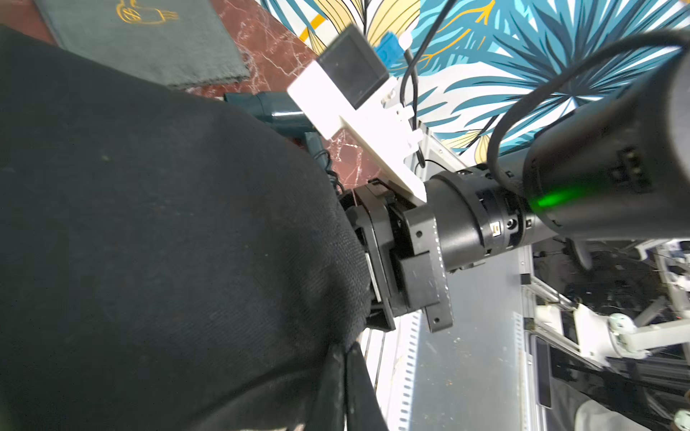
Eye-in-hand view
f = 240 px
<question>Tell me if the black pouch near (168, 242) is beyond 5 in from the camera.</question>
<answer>No.</answer>
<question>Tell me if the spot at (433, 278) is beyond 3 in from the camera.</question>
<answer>Yes.</answer>
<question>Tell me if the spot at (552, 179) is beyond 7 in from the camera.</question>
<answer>No.</answer>
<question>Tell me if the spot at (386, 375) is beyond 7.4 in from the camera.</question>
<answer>Yes.</answer>
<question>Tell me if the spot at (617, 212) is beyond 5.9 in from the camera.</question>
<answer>No.</answer>
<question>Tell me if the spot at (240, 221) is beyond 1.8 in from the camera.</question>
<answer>Yes.</answer>
